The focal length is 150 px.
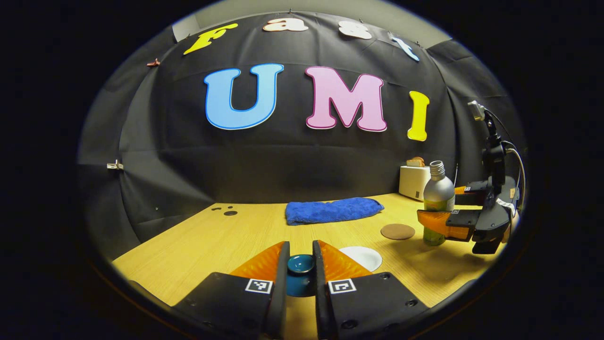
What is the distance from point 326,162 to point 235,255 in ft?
1.627

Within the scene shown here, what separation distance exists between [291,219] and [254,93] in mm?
532

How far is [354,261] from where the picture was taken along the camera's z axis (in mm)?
91

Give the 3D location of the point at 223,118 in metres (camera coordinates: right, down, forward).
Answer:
(-0.298, -0.230, 0.483)

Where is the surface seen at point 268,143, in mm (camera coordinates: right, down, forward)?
(-128, -123, 557)

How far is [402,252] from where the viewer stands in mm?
216

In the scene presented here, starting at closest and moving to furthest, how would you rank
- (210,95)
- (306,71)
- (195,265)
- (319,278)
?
(319,278) < (195,265) < (210,95) < (306,71)

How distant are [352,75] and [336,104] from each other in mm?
206

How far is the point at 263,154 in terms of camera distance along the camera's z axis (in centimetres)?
56.6

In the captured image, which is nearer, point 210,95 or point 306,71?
point 210,95

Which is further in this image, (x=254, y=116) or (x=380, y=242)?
(x=254, y=116)

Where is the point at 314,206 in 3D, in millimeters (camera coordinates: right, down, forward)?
(50, 146, 539)

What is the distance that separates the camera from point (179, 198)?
1.672 feet

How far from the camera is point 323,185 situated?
0.632 m

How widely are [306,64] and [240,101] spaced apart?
0.334m

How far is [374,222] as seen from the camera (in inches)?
15.90

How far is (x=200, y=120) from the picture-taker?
0.468 metres

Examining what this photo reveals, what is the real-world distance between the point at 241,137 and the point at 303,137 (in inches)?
9.45

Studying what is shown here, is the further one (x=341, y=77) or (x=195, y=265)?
(x=341, y=77)

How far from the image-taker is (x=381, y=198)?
25.61 inches

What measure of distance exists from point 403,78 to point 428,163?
0.592m

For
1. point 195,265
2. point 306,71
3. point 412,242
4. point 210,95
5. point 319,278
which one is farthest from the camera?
point 306,71

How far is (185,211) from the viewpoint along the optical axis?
526 mm
